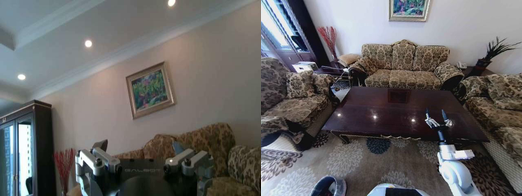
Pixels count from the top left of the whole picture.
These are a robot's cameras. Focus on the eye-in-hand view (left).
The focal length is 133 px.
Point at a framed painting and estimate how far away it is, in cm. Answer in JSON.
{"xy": [150, 89], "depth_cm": 254.1}
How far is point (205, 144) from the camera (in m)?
1.869
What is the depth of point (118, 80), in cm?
273.7
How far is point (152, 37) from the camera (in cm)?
264.6
